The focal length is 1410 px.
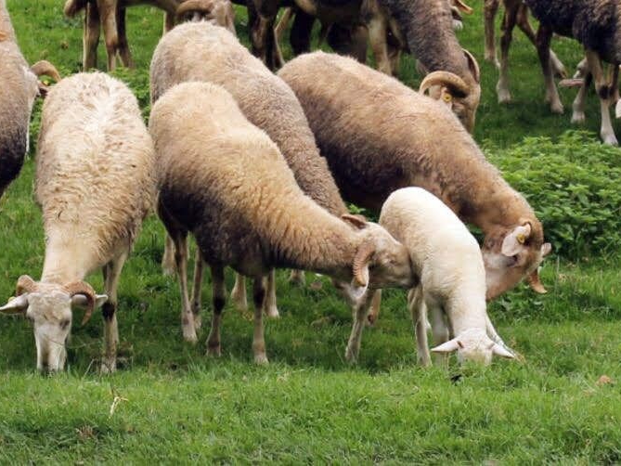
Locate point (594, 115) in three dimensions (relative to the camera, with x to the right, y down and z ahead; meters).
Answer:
(3.33, -1.38, 16.48)

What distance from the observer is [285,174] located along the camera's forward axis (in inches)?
385

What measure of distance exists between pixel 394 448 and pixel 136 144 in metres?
3.46

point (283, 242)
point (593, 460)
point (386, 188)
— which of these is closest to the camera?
point (593, 460)

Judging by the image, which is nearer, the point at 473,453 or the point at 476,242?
the point at 473,453

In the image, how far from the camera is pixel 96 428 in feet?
26.1

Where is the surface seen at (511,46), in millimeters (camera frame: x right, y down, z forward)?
(2693, -2499, 18886)

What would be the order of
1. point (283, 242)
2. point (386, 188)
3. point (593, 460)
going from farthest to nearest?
point (386, 188), point (283, 242), point (593, 460)

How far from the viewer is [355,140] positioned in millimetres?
11242

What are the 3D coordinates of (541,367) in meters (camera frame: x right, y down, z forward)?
(1.53, 0.89, 9.30)

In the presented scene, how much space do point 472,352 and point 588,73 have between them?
7.98 m

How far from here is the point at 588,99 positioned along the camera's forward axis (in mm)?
17041

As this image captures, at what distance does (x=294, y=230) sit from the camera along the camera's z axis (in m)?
9.38

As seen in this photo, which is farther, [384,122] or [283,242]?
[384,122]

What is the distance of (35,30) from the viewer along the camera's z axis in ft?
59.3

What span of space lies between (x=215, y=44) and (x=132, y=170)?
86.6 inches

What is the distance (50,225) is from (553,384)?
11.5 feet

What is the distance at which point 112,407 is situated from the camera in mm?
8088

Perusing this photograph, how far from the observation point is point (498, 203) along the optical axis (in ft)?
34.5

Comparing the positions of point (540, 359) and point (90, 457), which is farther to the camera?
point (540, 359)

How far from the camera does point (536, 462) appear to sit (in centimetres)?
752

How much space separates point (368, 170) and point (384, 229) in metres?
1.70

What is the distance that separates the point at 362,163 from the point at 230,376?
9.09ft
